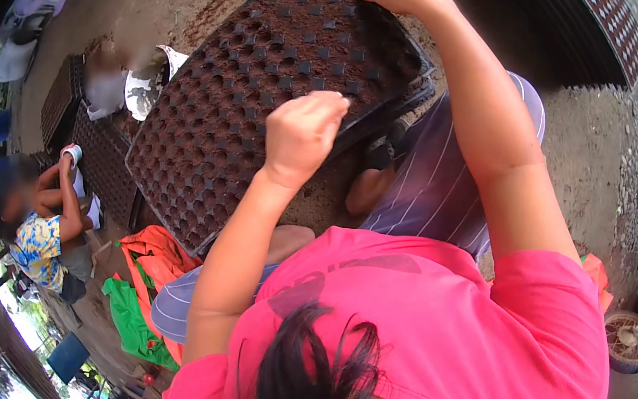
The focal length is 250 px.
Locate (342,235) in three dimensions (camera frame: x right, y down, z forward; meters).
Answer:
(0.036, 0.056, 0.384)

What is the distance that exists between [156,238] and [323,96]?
89.3 cm

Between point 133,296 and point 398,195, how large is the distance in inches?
55.88

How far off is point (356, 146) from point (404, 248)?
1.233 ft

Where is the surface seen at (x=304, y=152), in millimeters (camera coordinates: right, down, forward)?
(-16, -51, 268)

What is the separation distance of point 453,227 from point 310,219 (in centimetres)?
46.9

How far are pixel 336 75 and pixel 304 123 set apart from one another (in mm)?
129

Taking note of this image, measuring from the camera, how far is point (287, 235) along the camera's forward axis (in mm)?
666

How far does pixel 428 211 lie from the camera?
12.48 inches

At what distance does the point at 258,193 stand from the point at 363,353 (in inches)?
8.38

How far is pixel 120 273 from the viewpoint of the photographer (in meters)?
1.115

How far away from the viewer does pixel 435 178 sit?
0.988 feet

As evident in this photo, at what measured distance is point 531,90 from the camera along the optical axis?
0.216 m

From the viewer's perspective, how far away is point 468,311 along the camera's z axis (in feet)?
0.479

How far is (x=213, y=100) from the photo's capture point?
0.369 meters

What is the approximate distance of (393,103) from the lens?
39.0 centimetres

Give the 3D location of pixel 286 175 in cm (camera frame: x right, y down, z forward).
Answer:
(-3.7, -2.7, 28.5)

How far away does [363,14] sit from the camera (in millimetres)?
290
